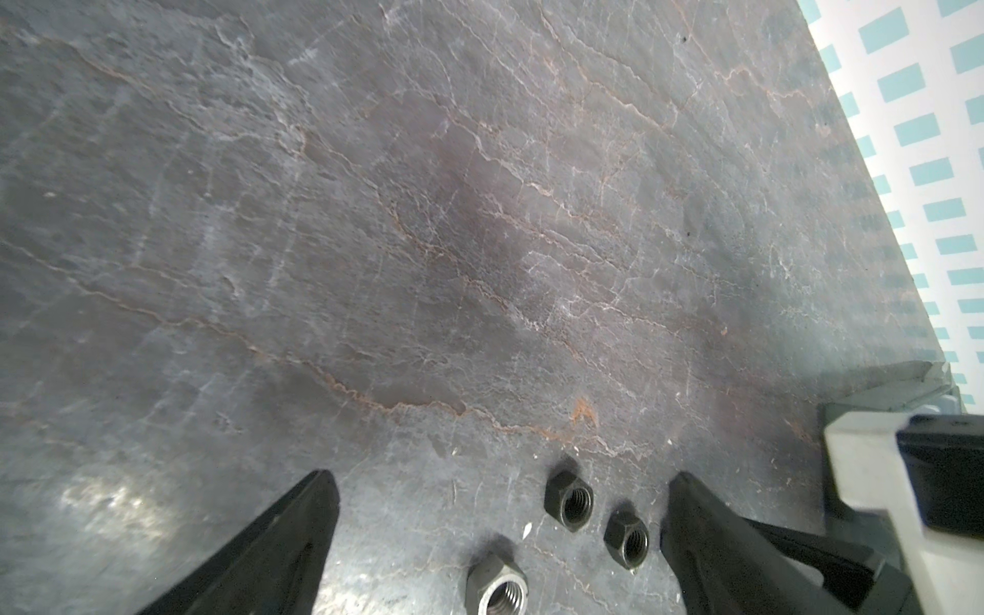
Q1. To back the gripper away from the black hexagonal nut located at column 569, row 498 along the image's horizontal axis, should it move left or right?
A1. Left

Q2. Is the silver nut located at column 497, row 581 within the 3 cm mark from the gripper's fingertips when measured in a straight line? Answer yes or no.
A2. No

